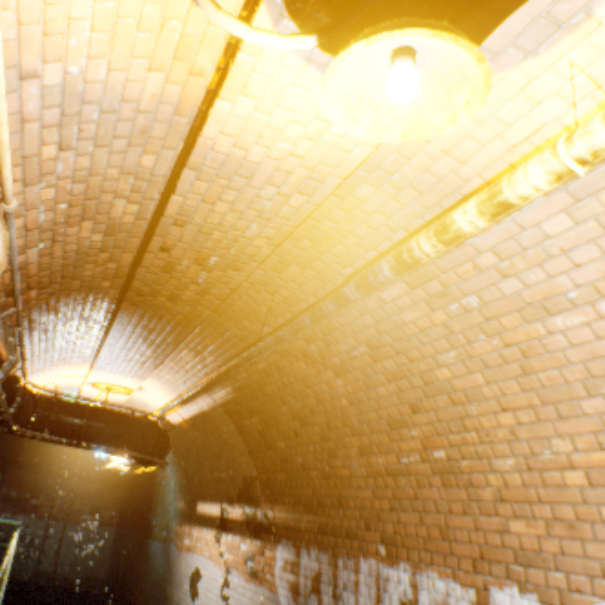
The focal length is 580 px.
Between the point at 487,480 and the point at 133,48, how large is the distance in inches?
136

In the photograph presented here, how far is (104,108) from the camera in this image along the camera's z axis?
2.65 metres

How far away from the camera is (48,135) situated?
105 inches

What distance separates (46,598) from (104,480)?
10.5 feet

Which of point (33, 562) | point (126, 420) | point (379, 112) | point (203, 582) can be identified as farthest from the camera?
point (33, 562)

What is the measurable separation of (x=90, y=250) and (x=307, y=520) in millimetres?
4022

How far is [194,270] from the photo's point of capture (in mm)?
4444

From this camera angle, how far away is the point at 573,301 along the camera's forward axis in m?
3.18

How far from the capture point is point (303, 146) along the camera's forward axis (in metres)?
2.89

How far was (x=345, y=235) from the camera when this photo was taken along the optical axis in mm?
3800

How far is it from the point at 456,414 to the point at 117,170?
2788 millimetres

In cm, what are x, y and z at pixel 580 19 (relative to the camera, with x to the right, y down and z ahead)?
(95, -100, 221)

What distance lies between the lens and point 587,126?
209 cm

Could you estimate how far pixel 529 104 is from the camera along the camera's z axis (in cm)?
257

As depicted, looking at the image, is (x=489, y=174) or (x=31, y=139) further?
(x=489, y=174)

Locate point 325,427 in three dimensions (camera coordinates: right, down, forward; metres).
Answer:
(0.17, 1.22, 5.88)

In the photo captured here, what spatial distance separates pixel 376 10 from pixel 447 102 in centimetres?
49

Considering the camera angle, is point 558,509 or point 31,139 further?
point 558,509

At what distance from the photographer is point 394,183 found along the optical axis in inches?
127

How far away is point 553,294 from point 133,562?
15027 millimetres

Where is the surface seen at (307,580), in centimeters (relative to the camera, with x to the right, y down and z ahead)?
(-1, 299, 648)

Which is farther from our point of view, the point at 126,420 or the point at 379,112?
the point at 126,420

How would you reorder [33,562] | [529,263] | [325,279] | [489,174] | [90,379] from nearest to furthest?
[489,174], [529,263], [325,279], [90,379], [33,562]
